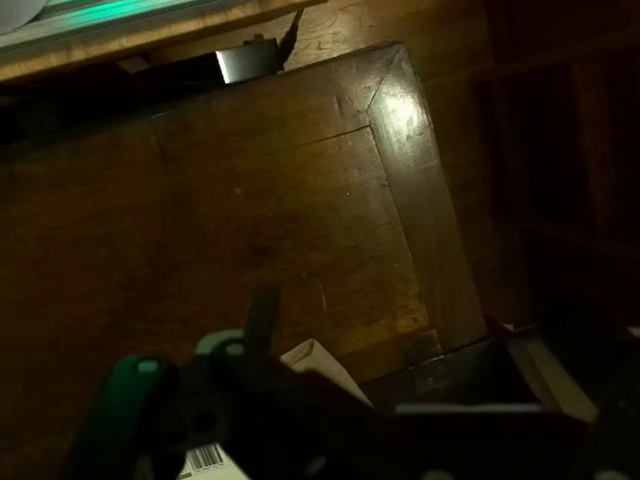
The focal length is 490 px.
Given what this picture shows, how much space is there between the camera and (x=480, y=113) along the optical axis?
1.259m

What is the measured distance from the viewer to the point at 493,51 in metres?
1.219

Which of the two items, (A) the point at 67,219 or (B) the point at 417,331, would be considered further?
(B) the point at 417,331

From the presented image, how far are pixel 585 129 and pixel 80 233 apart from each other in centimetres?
88.2

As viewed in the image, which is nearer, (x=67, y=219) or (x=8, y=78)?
(x=8, y=78)

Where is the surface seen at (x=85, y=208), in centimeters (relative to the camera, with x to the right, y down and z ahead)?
(-22.6, -3.0, 47.2)

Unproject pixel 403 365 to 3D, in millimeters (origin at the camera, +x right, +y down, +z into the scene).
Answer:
(92, 138, 537)

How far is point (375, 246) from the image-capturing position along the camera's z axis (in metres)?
0.516

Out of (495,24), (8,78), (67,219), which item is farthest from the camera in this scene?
(495,24)

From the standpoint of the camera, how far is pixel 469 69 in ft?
4.042

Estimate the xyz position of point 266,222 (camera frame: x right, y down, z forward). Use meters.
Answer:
(-0.054, -0.018, 0.497)

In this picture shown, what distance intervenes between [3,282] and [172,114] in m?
0.228

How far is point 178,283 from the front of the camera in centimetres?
49.3

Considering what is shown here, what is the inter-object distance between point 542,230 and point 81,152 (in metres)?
1.002

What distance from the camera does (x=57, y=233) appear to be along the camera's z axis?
18.57 inches

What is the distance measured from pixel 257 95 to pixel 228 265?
17.1 centimetres

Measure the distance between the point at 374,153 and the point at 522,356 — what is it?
10.45 inches

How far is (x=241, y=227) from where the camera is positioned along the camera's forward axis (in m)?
0.495

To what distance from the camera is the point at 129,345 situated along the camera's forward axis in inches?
19.42

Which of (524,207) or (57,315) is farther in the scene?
(524,207)

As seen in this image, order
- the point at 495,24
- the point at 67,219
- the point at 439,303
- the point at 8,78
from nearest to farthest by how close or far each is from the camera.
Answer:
1. the point at 8,78
2. the point at 67,219
3. the point at 439,303
4. the point at 495,24

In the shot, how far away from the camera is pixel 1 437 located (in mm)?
488

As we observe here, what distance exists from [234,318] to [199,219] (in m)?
0.108
